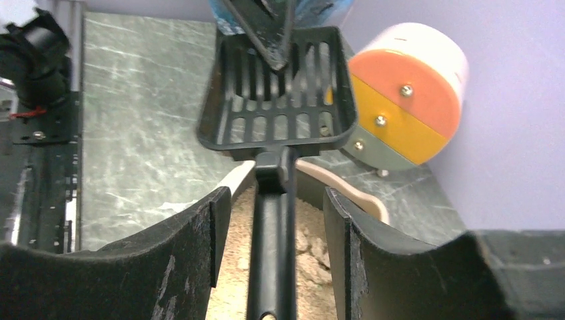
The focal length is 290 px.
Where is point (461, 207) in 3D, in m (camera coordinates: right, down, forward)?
(0.390, 0.110, 0.644)

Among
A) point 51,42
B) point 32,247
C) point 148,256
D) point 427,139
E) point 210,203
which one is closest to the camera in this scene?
point 148,256

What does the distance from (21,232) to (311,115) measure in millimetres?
424

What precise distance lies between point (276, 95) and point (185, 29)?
61.3cm

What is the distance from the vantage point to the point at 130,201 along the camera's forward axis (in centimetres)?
44.3

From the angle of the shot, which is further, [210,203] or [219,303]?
[219,303]

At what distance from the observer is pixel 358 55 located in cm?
48.6

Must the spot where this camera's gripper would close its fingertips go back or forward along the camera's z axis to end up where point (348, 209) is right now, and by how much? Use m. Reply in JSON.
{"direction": "back", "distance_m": 0.038}

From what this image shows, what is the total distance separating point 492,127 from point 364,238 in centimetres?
62.8

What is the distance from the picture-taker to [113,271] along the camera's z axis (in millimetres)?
51

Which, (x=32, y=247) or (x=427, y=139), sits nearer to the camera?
(x=32, y=247)

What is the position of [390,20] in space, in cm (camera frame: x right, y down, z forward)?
(27.6, -37.1, 77.1)

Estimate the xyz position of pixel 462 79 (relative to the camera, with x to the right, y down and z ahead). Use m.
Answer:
(0.305, -0.138, 0.499)

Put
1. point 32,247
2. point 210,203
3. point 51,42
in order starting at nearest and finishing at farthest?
point 210,203
point 32,247
point 51,42

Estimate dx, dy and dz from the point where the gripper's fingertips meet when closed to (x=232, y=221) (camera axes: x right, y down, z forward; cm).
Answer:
(-8.2, 8.1, 31.2)

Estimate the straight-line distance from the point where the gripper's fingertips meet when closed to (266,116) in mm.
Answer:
75

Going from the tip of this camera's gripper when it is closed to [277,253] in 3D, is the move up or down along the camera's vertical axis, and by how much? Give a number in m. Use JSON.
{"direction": "down", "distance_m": 0.023}

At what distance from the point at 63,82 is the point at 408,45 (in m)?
0.584

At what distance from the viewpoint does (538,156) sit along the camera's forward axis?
50.6 cm

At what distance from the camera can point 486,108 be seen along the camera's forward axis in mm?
575

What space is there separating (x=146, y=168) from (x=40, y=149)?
15.5 centimetres

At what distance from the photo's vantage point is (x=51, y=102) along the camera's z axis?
470mm

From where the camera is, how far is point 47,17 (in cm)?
39.8

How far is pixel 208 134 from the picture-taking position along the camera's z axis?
18.7 centimetres

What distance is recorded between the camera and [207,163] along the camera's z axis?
1.710 ft

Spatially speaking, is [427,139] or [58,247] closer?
[58,247]

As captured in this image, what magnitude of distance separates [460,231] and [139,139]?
2.206 feet
